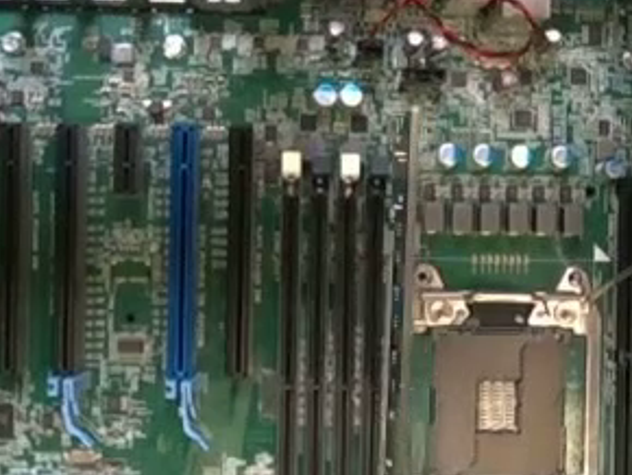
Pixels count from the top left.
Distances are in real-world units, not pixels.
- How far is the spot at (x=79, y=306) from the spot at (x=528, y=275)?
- 6.5 inches
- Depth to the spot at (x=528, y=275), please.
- 12.6 inches
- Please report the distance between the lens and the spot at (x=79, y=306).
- 12.2 inches
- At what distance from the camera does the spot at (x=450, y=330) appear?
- 12.5 inches
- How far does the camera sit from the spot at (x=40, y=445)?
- 12.4 inches
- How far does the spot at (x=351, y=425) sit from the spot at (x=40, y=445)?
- 4.5 inches
